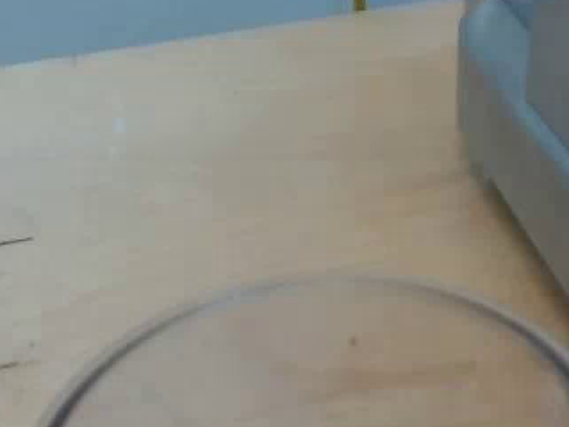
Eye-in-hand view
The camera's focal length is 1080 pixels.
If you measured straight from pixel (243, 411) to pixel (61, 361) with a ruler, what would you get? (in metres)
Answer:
approx 0.179 m
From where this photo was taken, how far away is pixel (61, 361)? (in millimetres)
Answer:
Roughly 288 mm from the viewpoint.
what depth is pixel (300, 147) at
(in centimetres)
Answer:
Close to 37.7 cm.
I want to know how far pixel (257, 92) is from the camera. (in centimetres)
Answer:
Its depth is about 41.8 cm.
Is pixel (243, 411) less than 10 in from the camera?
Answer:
Yep.
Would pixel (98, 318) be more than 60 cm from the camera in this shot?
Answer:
Nope.
